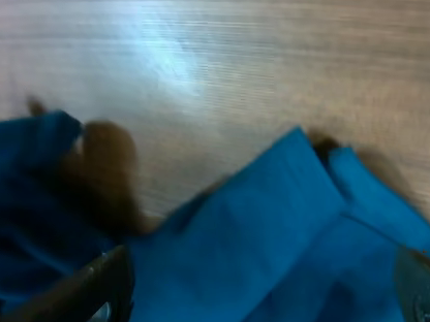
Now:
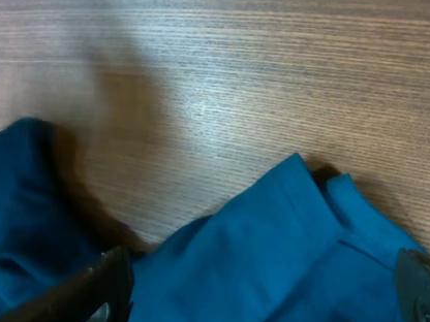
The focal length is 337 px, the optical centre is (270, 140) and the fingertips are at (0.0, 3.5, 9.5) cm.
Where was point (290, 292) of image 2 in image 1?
[294, 266]
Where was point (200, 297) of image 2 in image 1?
[203, 271]
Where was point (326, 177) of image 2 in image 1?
[327, 150]
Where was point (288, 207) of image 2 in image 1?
[291, 182]
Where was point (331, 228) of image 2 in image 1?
[333, 201]
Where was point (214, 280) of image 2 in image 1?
[218, 255]
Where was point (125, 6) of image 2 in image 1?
out of view
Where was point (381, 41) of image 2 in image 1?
[383, 11]
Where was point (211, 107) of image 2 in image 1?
[211, 83]
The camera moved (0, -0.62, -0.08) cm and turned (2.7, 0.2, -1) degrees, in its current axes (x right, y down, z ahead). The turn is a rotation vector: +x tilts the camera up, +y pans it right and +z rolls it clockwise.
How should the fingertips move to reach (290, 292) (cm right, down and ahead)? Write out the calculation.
Match in image 1: (294, 266)
Lens distortion: small
With the camera's turn undone = (294, 266) rotated by (-2.7, -0.2, 1) degrees = (291, 285)
Parallax in y = 285 − 292 = -7 px, too small to triangulate
Depth by eye ≈ 20.3 cm
Right of the camera = (x − centre x) × depth / focal length = (290 − 270) × 20.3 / 337 = 1.2 cm
Down from the camera = (y − centre y) × depth / focal length = (292 − 140) × 20.3 / 337 = 9.2 cm
From the fingertips = (right, down, depth) − fingertips = (1.2, 9.2, 20.3) − (0.0, 3.5, 9.5) = (1.2, 5.7, 10.8) cm
Between the fingers? no
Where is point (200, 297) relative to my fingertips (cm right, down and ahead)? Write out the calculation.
Match in image 1: (203, 271)
Lens distortion: small
With the camera's turn undone = (203, 271) rotated by (-2.7, -0.2, 1) degrees = (198, 289)
Parallax in y = 289 − 297 = -8 px, too small to triangulate
Depth by eye ≈ 20.1 cm
Right of the camera = (x − centre x) × depth / focal length = (200 − 270) × 20.1 / 337 = -4.2 cm
Down from the camera = (y − centre y) × depth / focal length = (297 − 140) × 20.1 / 337 = 9.4 cm
From the fingertips = (right, down, depth) − fingertips = (-4.2, 9.4, 20.1) − (0.0, 3.5, 9.5) = (-4.2, 5.9, 10.6) cm
Between the fingers? no
